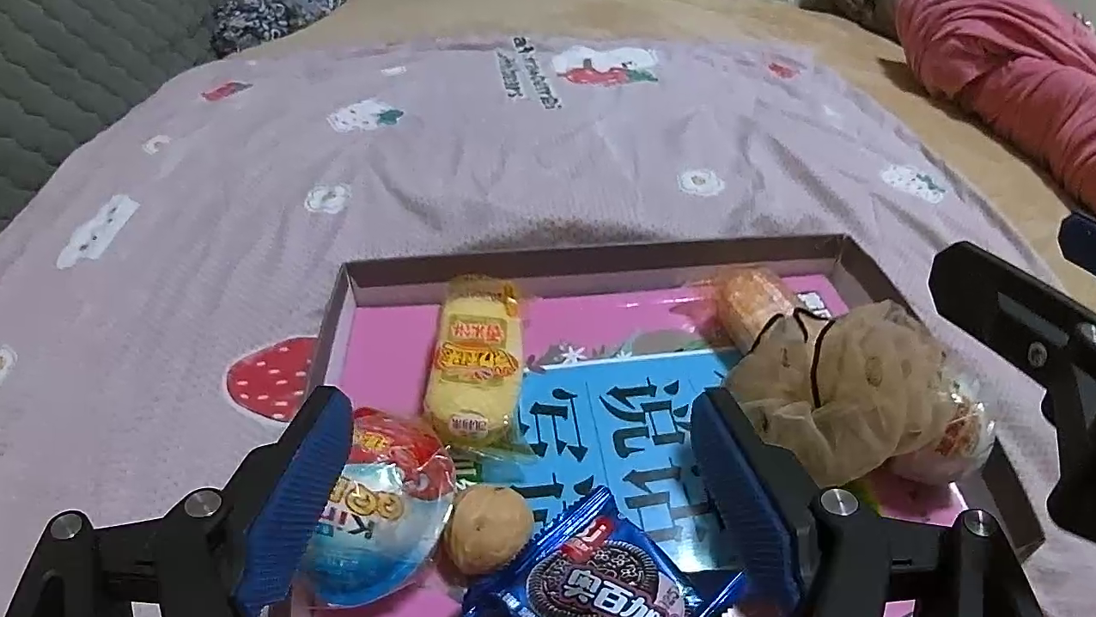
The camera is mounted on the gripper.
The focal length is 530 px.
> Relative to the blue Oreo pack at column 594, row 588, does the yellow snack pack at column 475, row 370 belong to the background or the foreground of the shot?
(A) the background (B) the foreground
A
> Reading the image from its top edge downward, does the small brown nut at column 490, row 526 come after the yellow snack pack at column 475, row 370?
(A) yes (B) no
A
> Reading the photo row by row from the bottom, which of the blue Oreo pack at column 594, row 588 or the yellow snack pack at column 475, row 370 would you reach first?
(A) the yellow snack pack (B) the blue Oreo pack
B
